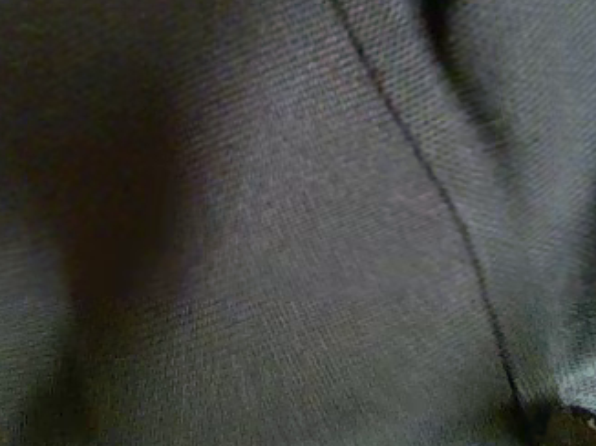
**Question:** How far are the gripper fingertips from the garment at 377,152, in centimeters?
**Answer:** 5 centimeters

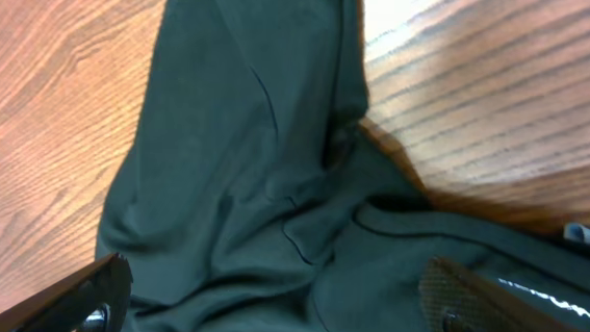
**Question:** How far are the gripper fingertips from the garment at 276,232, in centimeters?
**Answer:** 14 centimeters

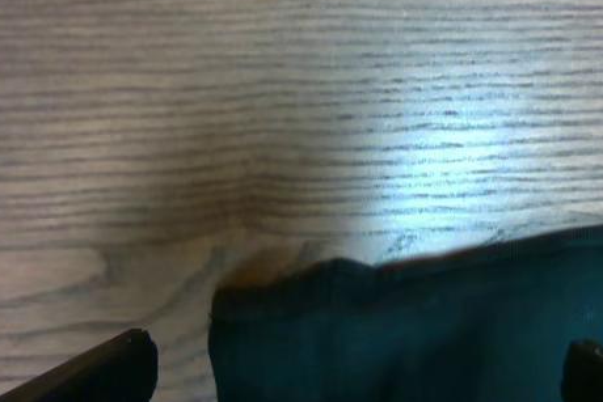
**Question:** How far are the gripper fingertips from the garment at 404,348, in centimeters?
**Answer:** 5 centimeters

